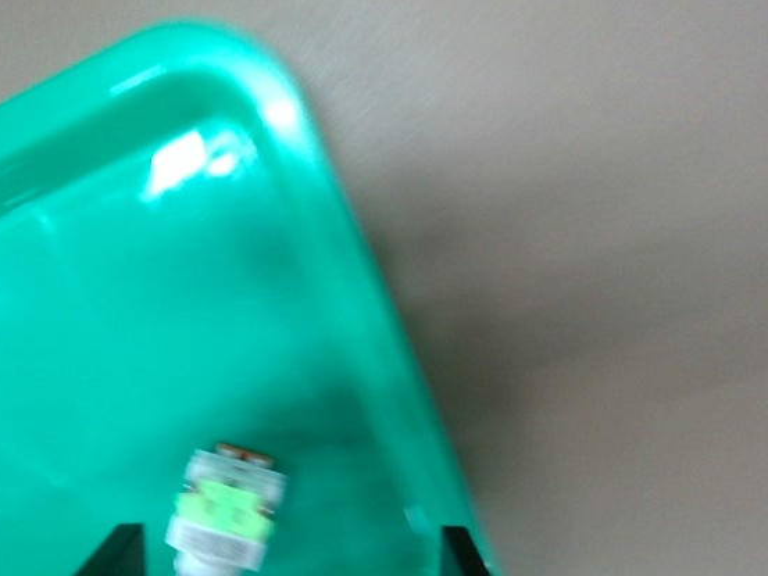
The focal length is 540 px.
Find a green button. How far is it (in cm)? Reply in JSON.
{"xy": [224, 517], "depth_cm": 21.3}
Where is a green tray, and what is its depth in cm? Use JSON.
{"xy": [18, 347], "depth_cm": 22.6}
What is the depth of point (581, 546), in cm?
24.4
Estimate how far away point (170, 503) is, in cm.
24.7
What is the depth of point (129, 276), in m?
0.215
